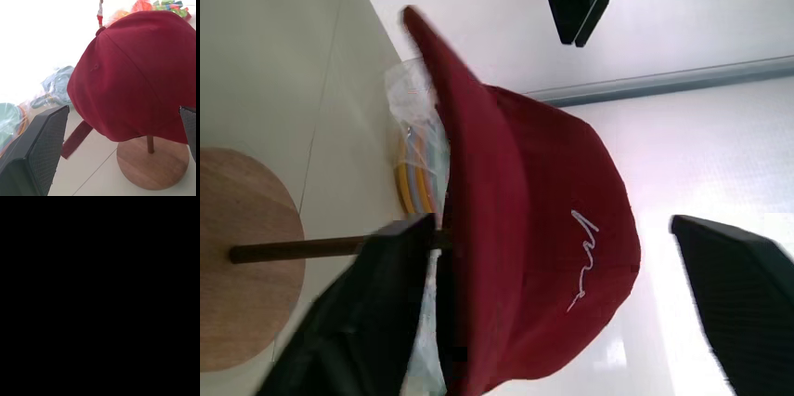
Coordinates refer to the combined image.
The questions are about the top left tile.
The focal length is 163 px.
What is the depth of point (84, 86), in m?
0.153
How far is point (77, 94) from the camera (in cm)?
15.7
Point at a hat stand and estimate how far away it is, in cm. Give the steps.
Pixel: (152, 164)
Edges: (116, 156), (186, 170)
Apparent size = sqrt((186 - 116)^2 + (170 - 156)^2) = 71 px
True size: about 12.8 cm
Distance from the camera = focal length * true size / apparent size = 163 * 12.8 / 71 = 29.4 cm
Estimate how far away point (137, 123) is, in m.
0.131
